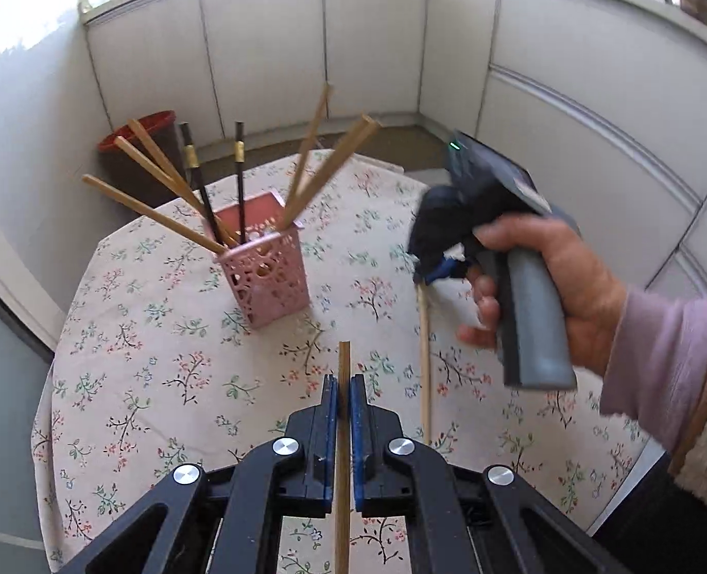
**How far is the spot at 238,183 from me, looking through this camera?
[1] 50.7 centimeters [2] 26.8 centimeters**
2

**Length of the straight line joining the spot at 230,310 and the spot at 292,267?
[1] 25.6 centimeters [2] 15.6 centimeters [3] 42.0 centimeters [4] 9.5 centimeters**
4

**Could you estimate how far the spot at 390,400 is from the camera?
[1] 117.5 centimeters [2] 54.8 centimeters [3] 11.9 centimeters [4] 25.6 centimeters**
4

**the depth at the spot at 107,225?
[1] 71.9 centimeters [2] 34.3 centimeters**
1

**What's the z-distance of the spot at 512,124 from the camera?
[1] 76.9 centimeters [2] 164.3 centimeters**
1

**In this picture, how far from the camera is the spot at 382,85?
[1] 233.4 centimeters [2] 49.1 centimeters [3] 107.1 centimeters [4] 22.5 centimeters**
3

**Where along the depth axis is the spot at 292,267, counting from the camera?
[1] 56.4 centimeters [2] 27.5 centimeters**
2

